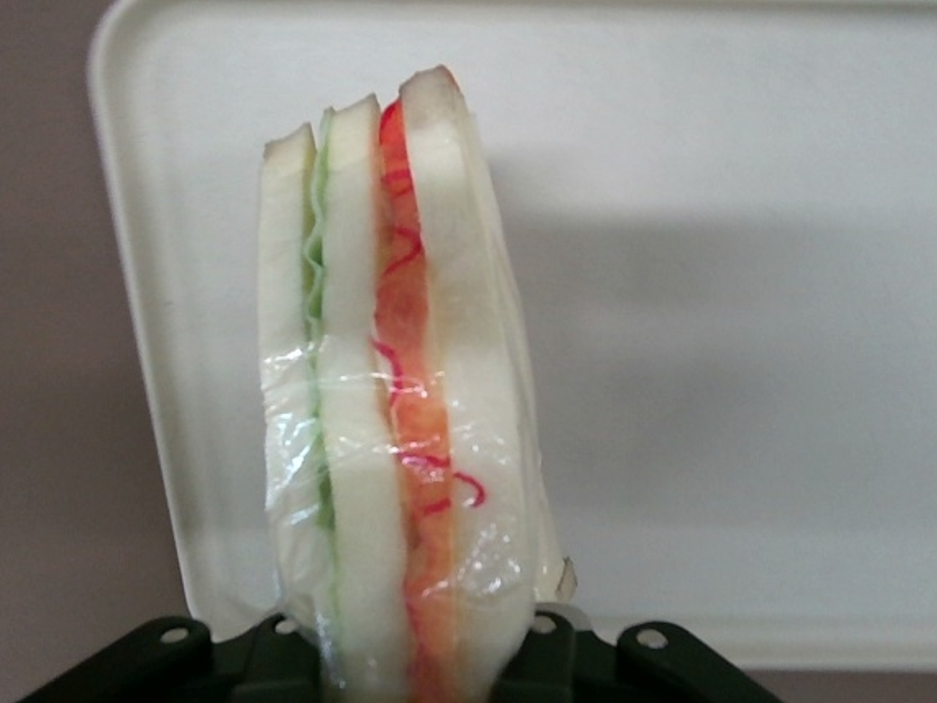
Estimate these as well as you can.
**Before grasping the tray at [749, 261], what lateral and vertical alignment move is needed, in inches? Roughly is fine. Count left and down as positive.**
-4, -3

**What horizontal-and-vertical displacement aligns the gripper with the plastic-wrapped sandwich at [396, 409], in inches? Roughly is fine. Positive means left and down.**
0, -2

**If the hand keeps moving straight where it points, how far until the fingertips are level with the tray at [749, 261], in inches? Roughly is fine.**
3

